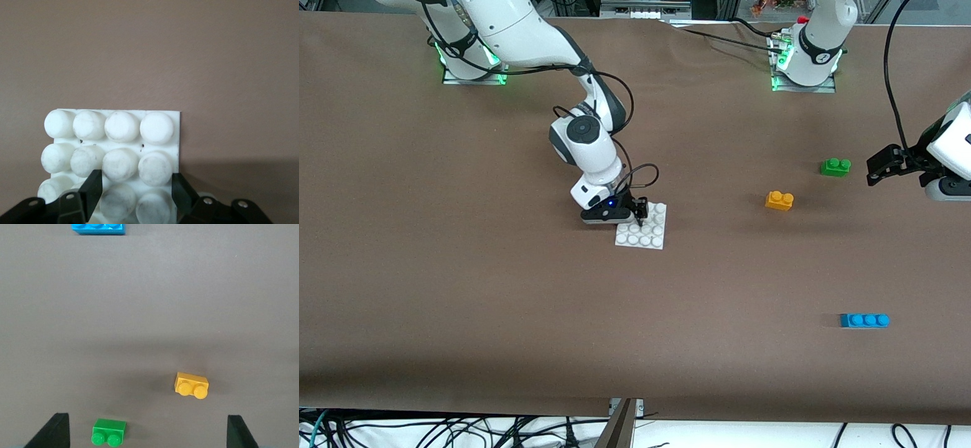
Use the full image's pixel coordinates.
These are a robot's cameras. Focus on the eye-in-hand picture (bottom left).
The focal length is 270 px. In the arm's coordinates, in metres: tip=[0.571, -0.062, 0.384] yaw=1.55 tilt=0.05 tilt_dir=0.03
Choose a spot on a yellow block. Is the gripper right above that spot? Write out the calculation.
Yellow block: at (192, 386)
Spot straight below the gripper: (161, 322)
Offset right in the picture ≈ 0.060 m
Offset up in the picture ≈ -0.121 m
Picture right, in the arm's axes = (cos(yaw), sin(yaw)) = (cos(1.55), sin(1.55)) = (0.021, 1.000)
Picture up, in the arm's axes = (-sin(yaw), cos(yaw)) = (-1.000, 0.021)
Move = offset right × picture right + offset up × picture up = 0.060 × (0.021, 1.000) + (-0.121) × (-1.000, 0.021) = (0.122, 0.057) m
New position = tip + move = (0.571, -0.062) + (0.122, 0.057) = (0.693, -0.005) m
Length of the move = √(0.122² + 0.057²) = 0.135 m
Lined up (within 0.02 m)? 0.135 ≥ 0.02, so no
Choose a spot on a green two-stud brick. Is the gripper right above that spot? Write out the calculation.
Green two-stud brick: at (108, 433)
Spot straight below the gripper: (161, 322)
Offset right in the picture ≈ -0.109 m
Offset up in the picture ≈ -0.213 m
Picture right, in the arm's axes = (cos(yaw), sin(yaw)) = (cos(1.55), sin(1.55)) = (0.021, 1.000)
Picture up, in the arm's axes = (-sin(yaw), cos(yaw)) = (-1.000, 0.021)
Move = offset right × picture right + offset up × picture up = -0.109 × (0.021, 1.000) + (-0.213) × (-1.000, 0.021) = (0.211, -0.113) m
New position = tip + move = (0.571, -0.062) + (0.211, -0.113) = (0.782, -0.175) m
Length of the move = √(0.211² + (-0.113)²) = 0.239 m
Lined up (within 0.02 m)? 0.239 ≥ 0.02, so no
